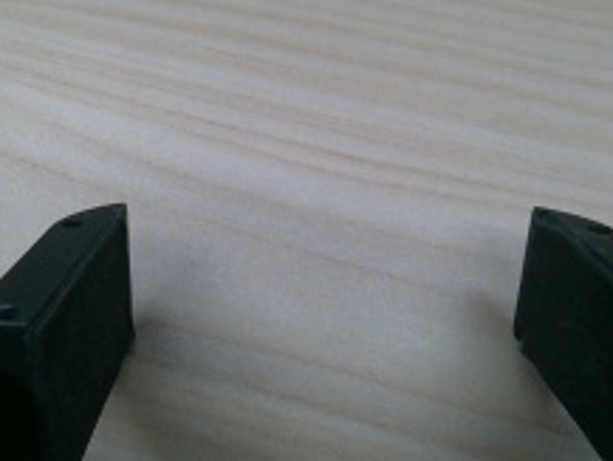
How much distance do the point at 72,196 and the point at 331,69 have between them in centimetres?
6.1

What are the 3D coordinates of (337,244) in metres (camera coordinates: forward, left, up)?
(0.114, -0.005, -0.002)

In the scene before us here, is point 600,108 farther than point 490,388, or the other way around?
point 600,108

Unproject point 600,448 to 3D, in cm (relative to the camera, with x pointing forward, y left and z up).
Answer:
(7.6, -3.5, -2.6)

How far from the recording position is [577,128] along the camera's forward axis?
130mm

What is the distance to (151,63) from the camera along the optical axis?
0.434ft

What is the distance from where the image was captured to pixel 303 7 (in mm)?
143

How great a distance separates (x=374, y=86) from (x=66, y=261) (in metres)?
0.083

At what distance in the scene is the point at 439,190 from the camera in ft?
0.397

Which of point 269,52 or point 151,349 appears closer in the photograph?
point 151,349

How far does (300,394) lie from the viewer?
101 mm

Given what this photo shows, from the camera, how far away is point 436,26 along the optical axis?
14.2cm

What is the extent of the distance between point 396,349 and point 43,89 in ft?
0.296

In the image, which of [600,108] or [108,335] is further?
[600,108]

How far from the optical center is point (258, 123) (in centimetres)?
12.6

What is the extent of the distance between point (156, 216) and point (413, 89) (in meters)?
0.061

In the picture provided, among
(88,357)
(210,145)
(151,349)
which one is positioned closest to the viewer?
(88,357)

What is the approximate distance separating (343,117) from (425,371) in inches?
2.13

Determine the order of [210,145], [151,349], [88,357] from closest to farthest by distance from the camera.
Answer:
[88,357] → [151,349] → [210,145]

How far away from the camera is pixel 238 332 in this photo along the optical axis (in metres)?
0.105

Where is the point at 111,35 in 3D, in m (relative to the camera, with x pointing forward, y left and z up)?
(0.136, 0.045, 0.045)

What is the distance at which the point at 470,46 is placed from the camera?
5.50 inches

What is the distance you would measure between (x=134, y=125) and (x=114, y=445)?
0.205ft
